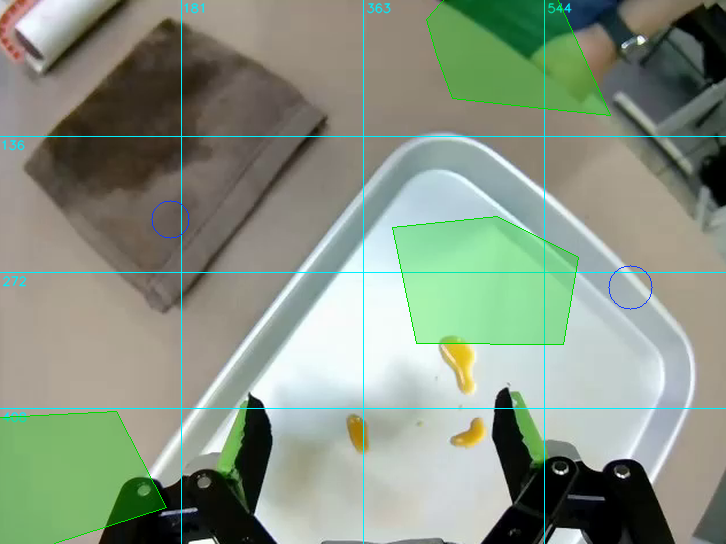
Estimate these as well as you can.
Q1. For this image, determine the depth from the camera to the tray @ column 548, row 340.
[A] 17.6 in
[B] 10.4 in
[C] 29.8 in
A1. B

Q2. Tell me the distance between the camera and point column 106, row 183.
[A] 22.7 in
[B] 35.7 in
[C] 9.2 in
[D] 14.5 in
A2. C

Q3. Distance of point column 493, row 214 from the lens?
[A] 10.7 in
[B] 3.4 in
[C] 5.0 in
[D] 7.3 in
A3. A

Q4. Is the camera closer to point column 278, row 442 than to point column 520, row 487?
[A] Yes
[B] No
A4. B

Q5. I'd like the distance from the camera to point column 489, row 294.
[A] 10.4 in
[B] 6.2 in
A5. A

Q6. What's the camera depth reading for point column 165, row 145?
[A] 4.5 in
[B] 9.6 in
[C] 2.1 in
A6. B

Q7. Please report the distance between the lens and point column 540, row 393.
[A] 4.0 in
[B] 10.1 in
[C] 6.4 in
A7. B

